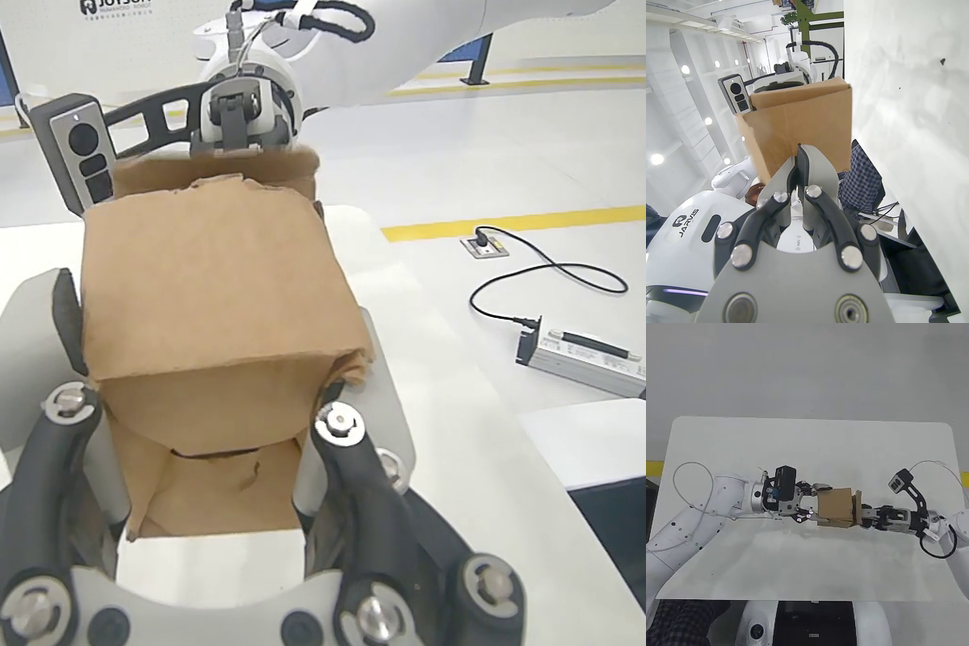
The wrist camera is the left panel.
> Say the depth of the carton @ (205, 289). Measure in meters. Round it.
It's about 0.11 m away.
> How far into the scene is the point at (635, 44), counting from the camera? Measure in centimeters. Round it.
Around 337 cm.
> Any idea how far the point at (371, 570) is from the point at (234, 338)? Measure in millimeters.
I get 55 mm.
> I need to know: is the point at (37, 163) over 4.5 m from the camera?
no
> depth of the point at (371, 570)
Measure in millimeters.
Roughly 70 mm from the viewpoint.
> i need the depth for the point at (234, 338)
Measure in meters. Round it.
About 0.10 m.
